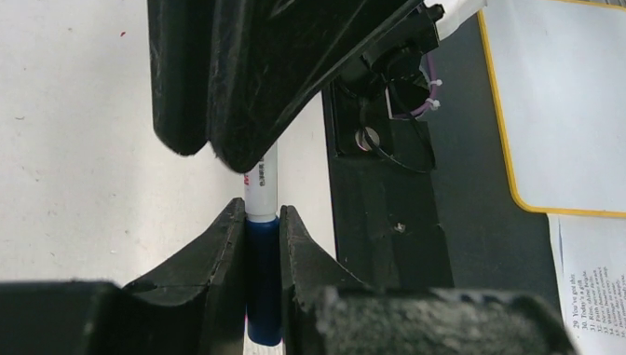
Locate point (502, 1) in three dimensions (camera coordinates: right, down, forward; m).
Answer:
(0.288, -0.269, 0.628)

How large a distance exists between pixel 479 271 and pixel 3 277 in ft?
1.556

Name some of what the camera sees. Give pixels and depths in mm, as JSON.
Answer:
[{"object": "marker", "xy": [261, 186], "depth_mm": 117}]

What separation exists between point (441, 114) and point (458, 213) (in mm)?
130

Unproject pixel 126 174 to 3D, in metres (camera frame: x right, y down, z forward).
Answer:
(-0.182, -0.003, 0.378)

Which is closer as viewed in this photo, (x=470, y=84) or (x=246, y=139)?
(x=246, y=139)

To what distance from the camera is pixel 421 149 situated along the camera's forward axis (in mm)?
498

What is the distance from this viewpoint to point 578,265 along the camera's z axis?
51.8 centimetres

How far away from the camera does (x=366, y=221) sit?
445 millimetres

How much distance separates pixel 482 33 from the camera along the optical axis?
598mm

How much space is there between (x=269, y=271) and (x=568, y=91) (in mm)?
627

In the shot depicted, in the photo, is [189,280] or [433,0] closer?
[189,280]

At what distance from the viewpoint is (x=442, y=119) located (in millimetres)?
526

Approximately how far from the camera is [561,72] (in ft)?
1.997

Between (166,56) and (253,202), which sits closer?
(166,56)

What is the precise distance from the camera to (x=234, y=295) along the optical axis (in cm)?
9.4

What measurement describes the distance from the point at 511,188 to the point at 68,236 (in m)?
0.502

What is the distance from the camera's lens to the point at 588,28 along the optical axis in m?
0.652
